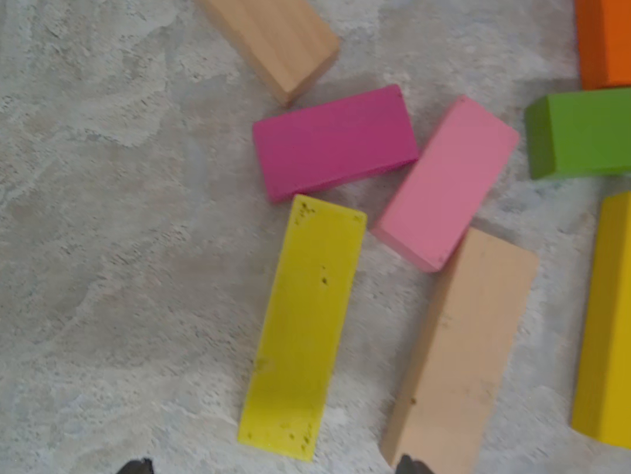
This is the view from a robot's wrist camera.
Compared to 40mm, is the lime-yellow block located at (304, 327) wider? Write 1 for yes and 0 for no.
0

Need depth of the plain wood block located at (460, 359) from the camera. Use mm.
141mm

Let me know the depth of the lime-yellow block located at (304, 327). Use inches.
5.5in

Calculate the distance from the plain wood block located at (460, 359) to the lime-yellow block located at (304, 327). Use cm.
5.7cm

